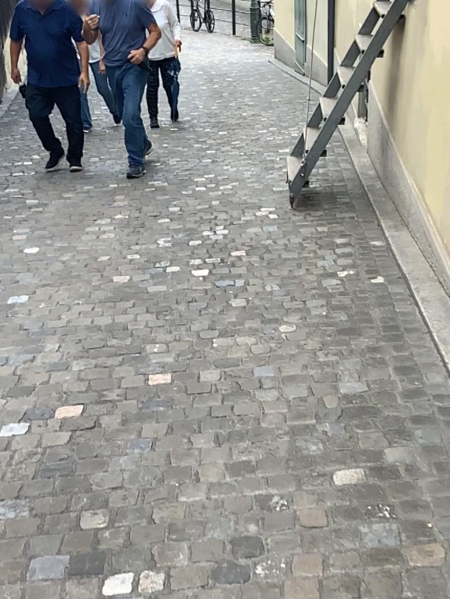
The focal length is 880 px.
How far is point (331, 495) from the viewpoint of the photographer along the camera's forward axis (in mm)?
2537

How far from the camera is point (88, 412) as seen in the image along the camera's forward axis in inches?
125

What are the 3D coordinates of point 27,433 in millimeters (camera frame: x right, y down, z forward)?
(-679, 463, 3051)

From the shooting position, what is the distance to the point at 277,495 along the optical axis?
2.56m

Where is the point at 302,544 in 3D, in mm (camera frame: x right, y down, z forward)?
(208, 661, 2330)

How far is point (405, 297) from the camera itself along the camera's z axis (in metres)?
4.06

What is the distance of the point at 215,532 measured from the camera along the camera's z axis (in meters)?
2.42

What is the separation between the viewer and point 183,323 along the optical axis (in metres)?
3.92

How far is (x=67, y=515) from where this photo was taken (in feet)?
8.38

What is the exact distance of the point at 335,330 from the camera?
3716 millimetres

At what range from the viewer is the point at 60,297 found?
436 cm

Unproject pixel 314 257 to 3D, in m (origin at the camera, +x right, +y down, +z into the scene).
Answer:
(0.49, -0.23, 4.75)
